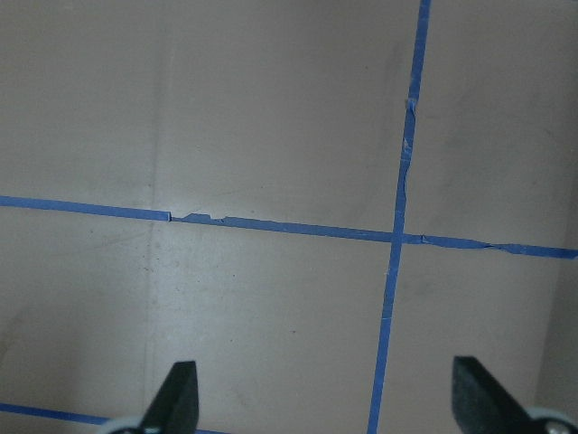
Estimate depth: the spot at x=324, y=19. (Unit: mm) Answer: 397 mm.
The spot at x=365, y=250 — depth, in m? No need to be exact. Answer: 0.42 m.
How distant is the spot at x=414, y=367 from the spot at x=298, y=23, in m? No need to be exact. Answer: 0.37 m.
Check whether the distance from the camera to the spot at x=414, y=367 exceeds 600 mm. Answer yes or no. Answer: No.
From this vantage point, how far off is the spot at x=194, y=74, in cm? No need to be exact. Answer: 41 cm.
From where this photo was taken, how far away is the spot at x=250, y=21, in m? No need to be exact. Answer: 0.40 m.
